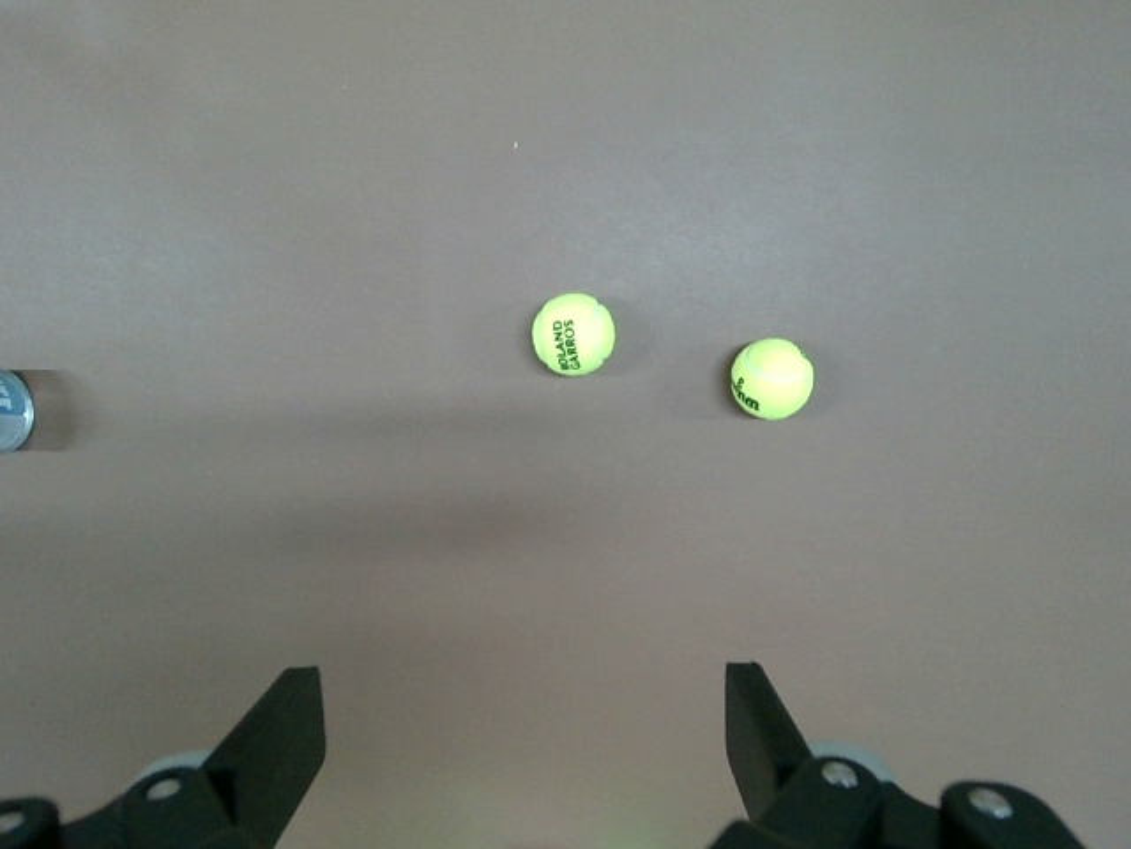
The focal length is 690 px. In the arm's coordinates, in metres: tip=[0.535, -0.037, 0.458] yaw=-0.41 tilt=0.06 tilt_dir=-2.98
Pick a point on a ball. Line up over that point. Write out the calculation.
Ball: pixel (575, 335)
Spot straight below the gripper: (576, 418)
Error right in the image ≈ 0.002 m
Error up in the image ≈ 0.076 m
Image right, in the arm's axes = (cos(yaw), sin(yaw)) = (cos(-0.41), sin(-0.41)) = (0.917, -0.399)
Image up, in the arm's axes = (-sin(yaw), cos(yaw)) = (0.399, 0.917)
Move = error right × image right + error up × image up = 0.002 × (0.917, -0.399) + 0.076 × (0.399, 0.917) = (0.032, 0.069) m
New position = tip + move = (0.535, -0.037) + (0.032, 0.069) = (0.567, 0.032) m
Distance to move = √(0.032² + 0.069²) = 0.076 m
Lined up already (within 0.02 m)? 0.076 ≥ 0.02, so no
